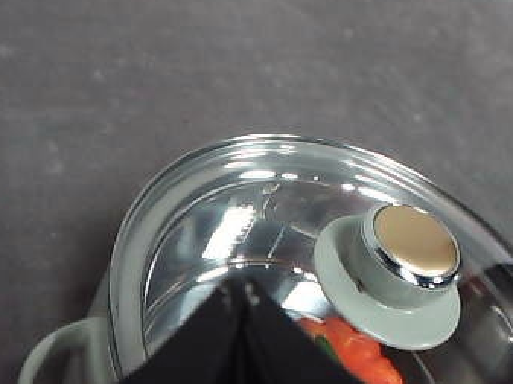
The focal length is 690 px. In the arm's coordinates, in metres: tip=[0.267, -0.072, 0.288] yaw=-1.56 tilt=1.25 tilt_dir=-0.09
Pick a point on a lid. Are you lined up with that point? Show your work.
Lid: pixel (244, 208)
Going straight down, the gripper lands: below the image
Error right in the image ≈ 0.048 m
Error up in the image ≈ 0.195 m
Image right, in the arm's axes = (cos(yaw), sin(yaw)) = (cos(-1.56), sin(-1.56)) = (0.011, -1.000)
Image up, in the arm's axes = (-sin(yaw), cos(yaw)) = (1.000, 0.011)
Move = error right × image right + error up × image up = 0.048 × (0.011, -1.000) + 0.195 × (1.000, 0.011) = (0.196, -0.046) m
Goal = tip + move = (0.267, -0.072) + (0.196, -0.046) = (0.463, -0.118) m
Length of the move = √(0.196² + (-0.046)²) = 0.201 m
Lined up (within 0.02 m)? 0.201 ≥ 0.02, so no
